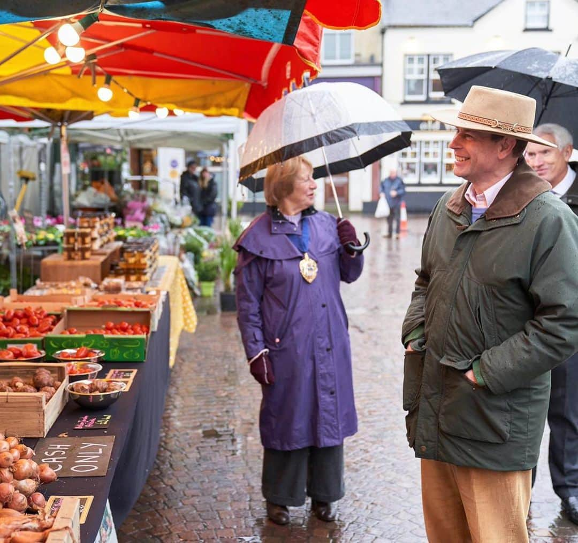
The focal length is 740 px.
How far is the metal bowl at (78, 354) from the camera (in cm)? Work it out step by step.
Endpoints: (53, 354), (104, 353)
Physical span ≈ 27.8 cm
Span in the image = √((104 − 53)² + (354 − 353)²) = 51 px
Depth = focal length × physical span ÷ span in the image = 740 × 27.8 ÷ 51 = 403.4 cm
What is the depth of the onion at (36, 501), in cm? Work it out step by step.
Endpoints: (37, 492), (37, 511)
Physical span ≈ 5.8 cm
Span in the image = 511 − 492 = 19 px
Depth = focal length × physical span ÷ span in the image = 740 × 5.8 ÷ 19 = 225.9 cm
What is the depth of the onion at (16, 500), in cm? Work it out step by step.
Endpoints: (10, 498), (27, 509)
Physical span ≈ 5.8 cm
Span in the image = √((27 − 10)² + (509 − 498)²) = 20 px
Depth = focal length × physical span ÷ span in the image = 740 × 5.8 ÷ 20 = 214.6 cm
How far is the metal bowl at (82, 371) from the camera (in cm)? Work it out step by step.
Endpoints: (67, 372), (102, 367)
Physical span ≈ 17.8 cm
Span in the image = √((102 − 67)² + (372 − 367)²) = 35 px
Depth = focal length × physical span ÷ span in the image = 740 × 17.8 ÷ 35 = 376.3 cm
